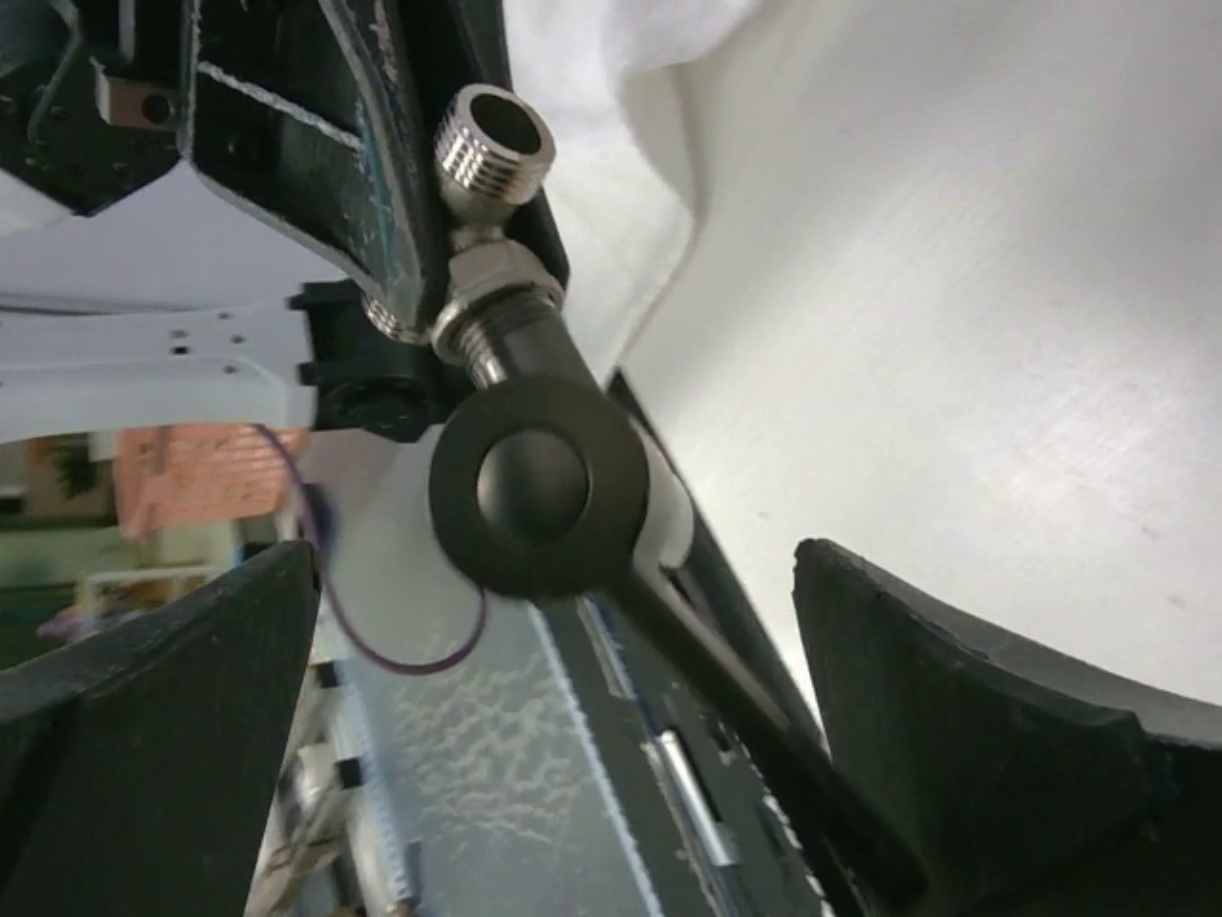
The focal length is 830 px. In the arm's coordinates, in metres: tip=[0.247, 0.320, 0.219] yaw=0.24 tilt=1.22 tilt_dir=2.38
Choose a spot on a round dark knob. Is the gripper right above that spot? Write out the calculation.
Round dark knob: pixel (537, 488)
Where the gripper would land: (1086, 522)
Error right in the picture ~ 0.039 m, after correcting for the viewing angle (in raw pixels, the point is left of the landing spot)
Error up in the picture ~ 0.013 m
Picture right, in the arm's axes = (cos(yaw), sin(yaw)) = (cos(0.24), sin(0.24)) = (0.971, 0.238)
Picture up, in the arm's axes = (-sin(yaw), cos(yaw)) = (-0.238, 0.971)
Move = error right * picture right + error up * picture up = 0.039 * (0.971, 0.238) + 0.013 * (-0.238, 0.971) = (0.035, 0.022) m
Target = tip + move = (0.247, 0.320) + (0.035, 0.022) = (0.282, 0.342) m
Length of the move = sqrt(0.035**2 + 0.022**2) = 0.041 m
Lined up (within 0.02 m)? 0.041 >= 0.02, so no
